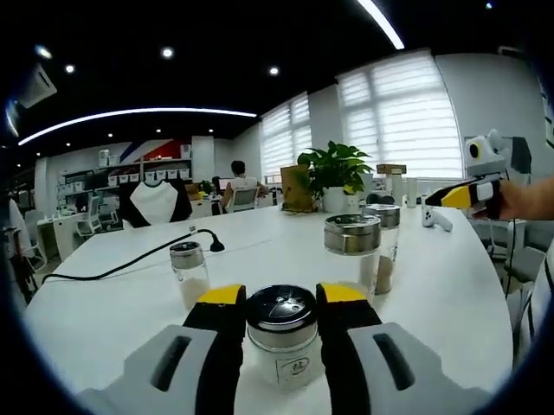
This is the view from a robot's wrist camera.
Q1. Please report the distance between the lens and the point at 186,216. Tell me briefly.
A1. Around 0.99 m.

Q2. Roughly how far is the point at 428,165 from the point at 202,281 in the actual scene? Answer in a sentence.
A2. It's about 2.41 m.

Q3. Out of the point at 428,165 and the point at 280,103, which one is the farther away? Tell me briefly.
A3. the point at 280,103

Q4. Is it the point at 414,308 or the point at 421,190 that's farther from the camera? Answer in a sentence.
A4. The point at 421,190 is deeper.

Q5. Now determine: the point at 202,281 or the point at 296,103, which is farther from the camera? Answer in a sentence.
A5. The point at 296,103 is further away.

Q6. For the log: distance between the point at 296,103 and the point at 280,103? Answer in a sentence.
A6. They're about 0.47 m apart.

